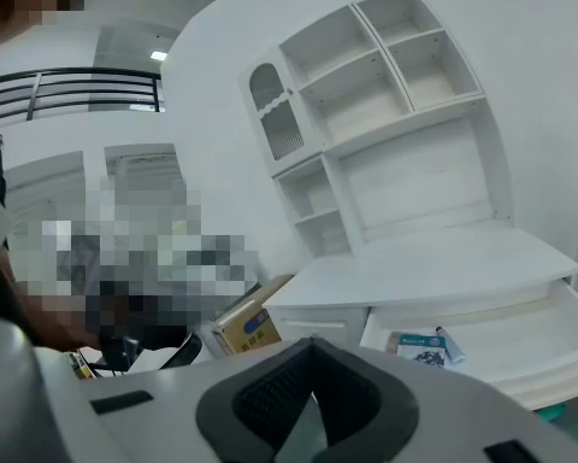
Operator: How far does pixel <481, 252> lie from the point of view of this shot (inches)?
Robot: Somewhere near 15.3 in.
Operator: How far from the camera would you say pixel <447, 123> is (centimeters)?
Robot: Pixel <447, 123> sits about 61.4 cm away.
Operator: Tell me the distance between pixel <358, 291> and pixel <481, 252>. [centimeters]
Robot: Best guess: 42.7 cm.
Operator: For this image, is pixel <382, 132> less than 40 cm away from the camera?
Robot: Nope
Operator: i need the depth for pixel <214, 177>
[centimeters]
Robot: Roughly 159.4 cm from the viewpoint.
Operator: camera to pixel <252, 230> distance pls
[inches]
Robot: 58.6 in, roughly.
